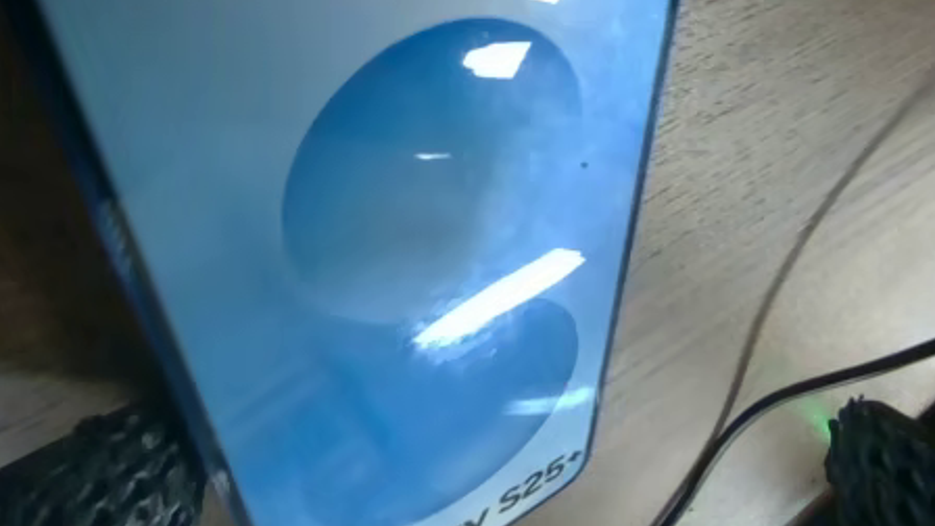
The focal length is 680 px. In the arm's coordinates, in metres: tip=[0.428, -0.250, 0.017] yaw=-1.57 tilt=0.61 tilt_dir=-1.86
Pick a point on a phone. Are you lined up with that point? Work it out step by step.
Phone: pixel (343, 3)
Spot straight below the gripper: (455, 340)
Offset right in the picture ≈ -0.011 m
Offset up in the picture ≈ 0.058 m
Picture right, in the arm's axes = (cos(yaw), sin(yaw)) = (cos(-1.57), sin(-1.57)) = (0.001, -1.000)
Picture up, in the arm's axes = (-sin(yaw), cos(yaw)) = (1.000, 0.001)
Move = offset right × picture right + offset up × picture up = -0.011 × (0.001, -1.000) + 0.058 × (1.000, 0.001) = (0.058, 0.011) m
New position = tip + move = (0.428, -0.250) + (0.058, 0.011) = (0.486, -0.239) m
Distance to move = √(0.058² + 0.011²) = 0.059 m
Lined up (within 0.02 m)? 0.059 ≥ 0.02, so no
